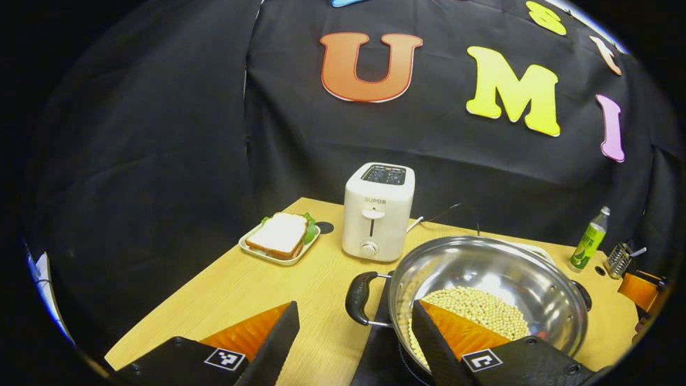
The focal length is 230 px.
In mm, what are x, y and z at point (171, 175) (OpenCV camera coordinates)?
(-494, -72, 505)

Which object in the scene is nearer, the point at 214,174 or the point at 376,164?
the point at 376,164

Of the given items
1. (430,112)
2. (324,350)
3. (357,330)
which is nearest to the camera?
(324,350)

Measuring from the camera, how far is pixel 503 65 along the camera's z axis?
0.458 metres

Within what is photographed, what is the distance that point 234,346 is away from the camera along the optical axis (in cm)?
7.3

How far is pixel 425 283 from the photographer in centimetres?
26.1

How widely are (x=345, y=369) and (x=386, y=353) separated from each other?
0.057 meters

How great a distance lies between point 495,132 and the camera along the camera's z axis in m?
0.542

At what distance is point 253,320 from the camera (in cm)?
10.3

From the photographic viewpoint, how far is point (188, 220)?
57.1 cm

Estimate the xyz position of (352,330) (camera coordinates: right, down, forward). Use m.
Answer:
(0.009, 0.203, 0.242)

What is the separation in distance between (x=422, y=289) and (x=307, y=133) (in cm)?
60.5

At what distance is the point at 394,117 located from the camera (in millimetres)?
616

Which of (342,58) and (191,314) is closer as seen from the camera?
(191,314)

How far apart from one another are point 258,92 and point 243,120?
0.125m

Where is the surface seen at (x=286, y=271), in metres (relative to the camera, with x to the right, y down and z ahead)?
(-0.100, 0.149, 0.354)

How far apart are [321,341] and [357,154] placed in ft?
1.874

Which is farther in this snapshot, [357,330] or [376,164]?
[376,164]

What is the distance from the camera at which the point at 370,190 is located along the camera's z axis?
0.349 meters

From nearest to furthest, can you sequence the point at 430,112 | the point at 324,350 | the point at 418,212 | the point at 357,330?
the point at 324,350 < the point at 357,330 < the point at 430,112 < the point at 418,212

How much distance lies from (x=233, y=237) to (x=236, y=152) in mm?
339

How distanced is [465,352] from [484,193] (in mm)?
657

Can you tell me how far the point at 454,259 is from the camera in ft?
0.899
